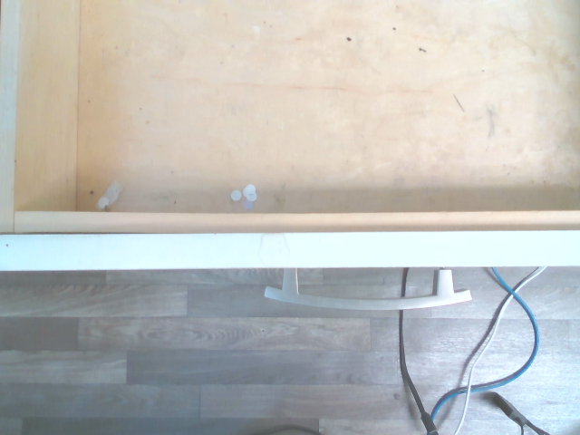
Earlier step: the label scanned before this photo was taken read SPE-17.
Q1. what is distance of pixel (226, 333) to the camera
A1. about 1114 millimeters

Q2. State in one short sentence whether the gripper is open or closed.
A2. The gripper isn't visible in the photo, so its state can't be told.

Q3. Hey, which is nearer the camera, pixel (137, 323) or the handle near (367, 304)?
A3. the handle near (367, 304)

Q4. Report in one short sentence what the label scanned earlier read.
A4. The label scanned earlier read SPE-17.

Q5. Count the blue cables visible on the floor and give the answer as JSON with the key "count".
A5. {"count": 1}

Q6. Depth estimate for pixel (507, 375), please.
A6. about 1102 millimeters

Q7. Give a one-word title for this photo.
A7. Drawer

